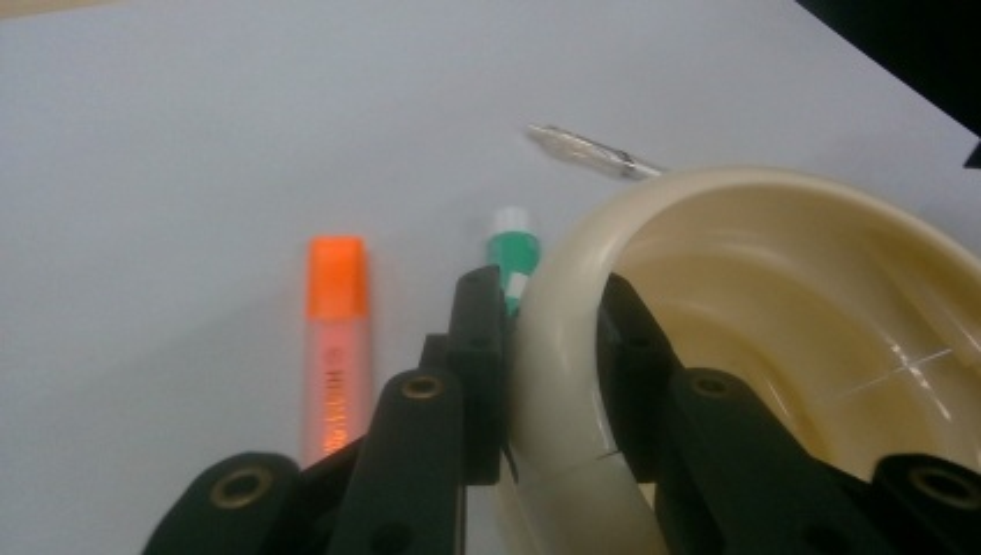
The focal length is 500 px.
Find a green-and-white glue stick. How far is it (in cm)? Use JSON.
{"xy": [510, 253], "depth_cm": 22.1}
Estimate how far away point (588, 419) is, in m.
0.074
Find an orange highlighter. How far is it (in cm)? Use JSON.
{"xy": [336, 336], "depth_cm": 19.7}
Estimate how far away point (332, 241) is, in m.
0.218
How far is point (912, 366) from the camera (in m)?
0.148
